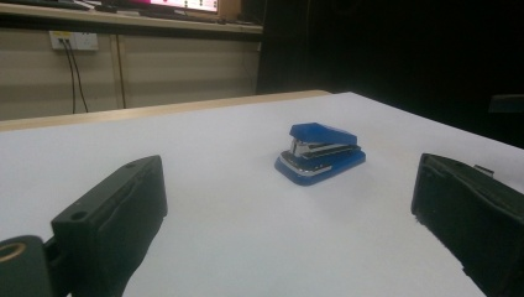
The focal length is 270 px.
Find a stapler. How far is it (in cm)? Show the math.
Location: (324, 152)
Opposite edges: (304, 124), (327, 177)
Apparent span = √((327 − 304)² + (177 − 124)²) = 58 px
Real span ≈ 6.9 cm
Depth = focal length × real span ÷ apparent span = 270 × 6.9 ÷ 58 = 32.1 cm
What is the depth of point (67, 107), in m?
1.24
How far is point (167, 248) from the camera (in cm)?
20.8
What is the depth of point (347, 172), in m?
0.35
